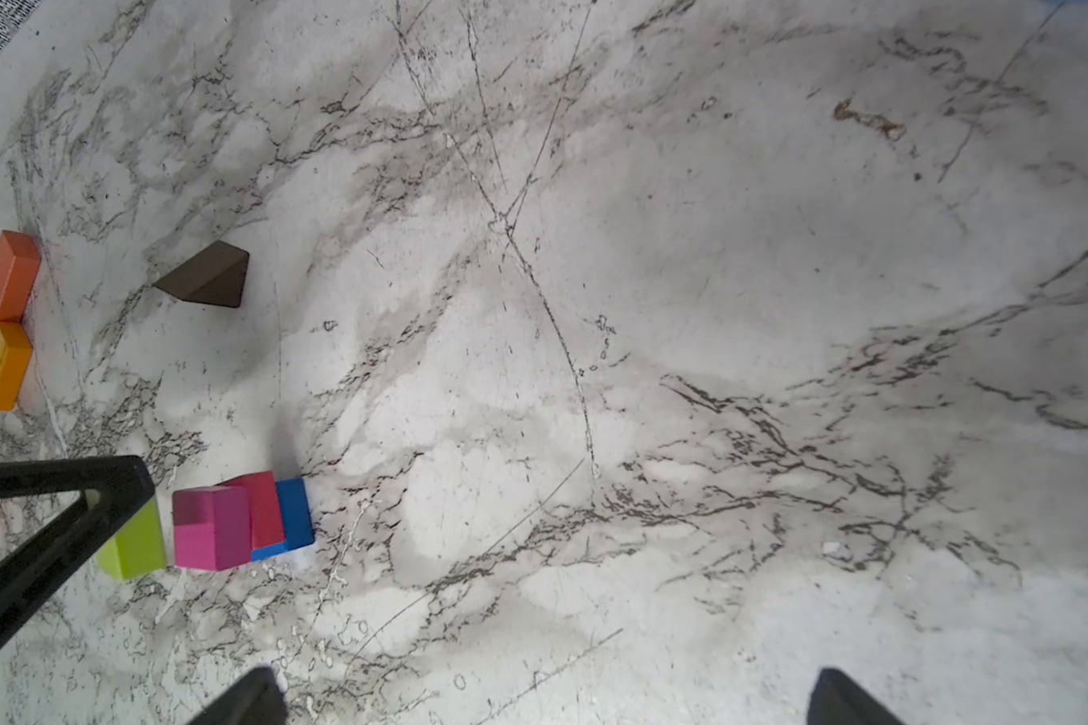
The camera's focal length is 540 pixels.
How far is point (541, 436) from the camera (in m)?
0.195
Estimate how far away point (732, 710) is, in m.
0.164
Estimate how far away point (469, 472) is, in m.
0.210
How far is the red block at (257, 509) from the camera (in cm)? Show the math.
Physical size ≈ 3.0 cm
Endpoints: (247, 475), (268, 546)
Size in pixels = sqrt((268 - 247)^2 + (546 - 475)^2) = 74 px
Distance from the camera = focal length * physical size / size in pixels = 540 * 3.0 / 74 = 21.9 cm
